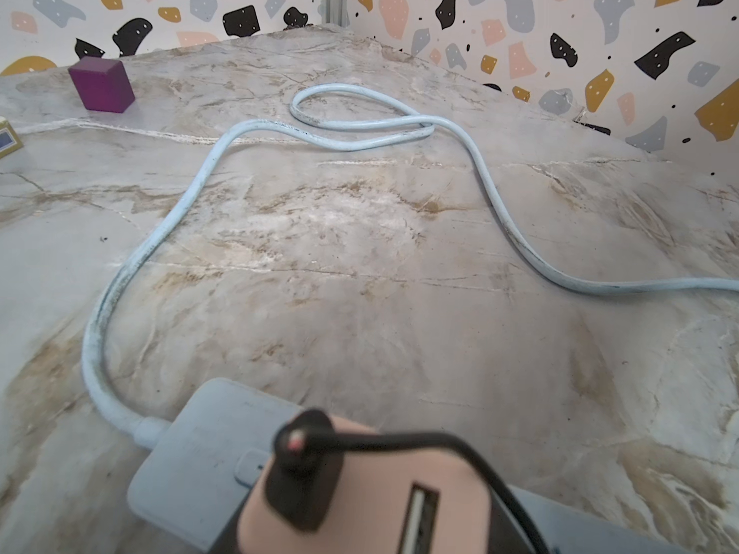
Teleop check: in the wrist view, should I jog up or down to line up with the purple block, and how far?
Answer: 109 millimeters up
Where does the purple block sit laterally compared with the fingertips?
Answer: 213 millimeters to the left
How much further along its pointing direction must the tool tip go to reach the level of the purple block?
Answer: around 243 millimeters
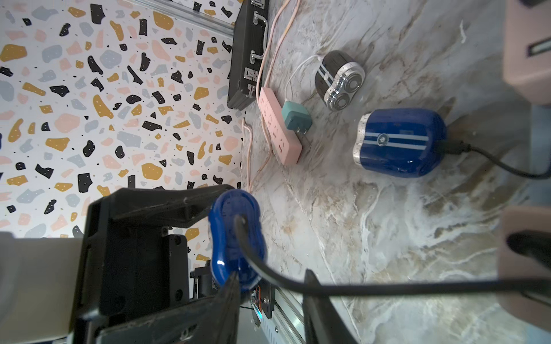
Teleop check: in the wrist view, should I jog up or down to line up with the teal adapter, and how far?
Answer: 19 millimeters up
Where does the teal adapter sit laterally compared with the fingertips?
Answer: 40 millimeters to the right
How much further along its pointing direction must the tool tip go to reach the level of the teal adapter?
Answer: around 251 millimeters
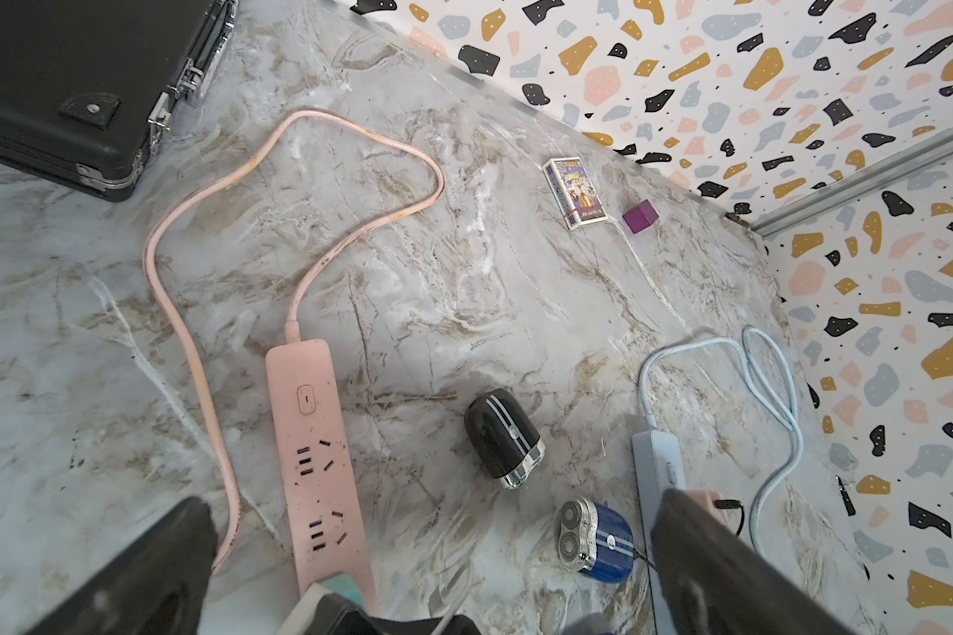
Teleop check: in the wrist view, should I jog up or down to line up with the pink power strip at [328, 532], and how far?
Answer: 184 millimeters down
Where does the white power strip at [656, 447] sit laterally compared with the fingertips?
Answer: 227 millimeters to the right
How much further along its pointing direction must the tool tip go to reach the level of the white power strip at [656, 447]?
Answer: around 264 millimeters
